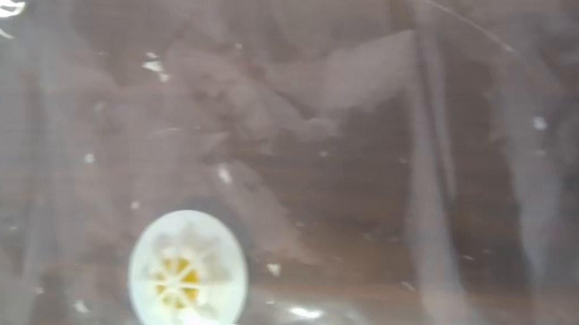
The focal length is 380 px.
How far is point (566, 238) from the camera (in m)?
0.15
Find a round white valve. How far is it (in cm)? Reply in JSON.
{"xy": [187, 259], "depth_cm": 18.0}
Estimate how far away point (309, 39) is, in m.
0.18
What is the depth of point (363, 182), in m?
0.17
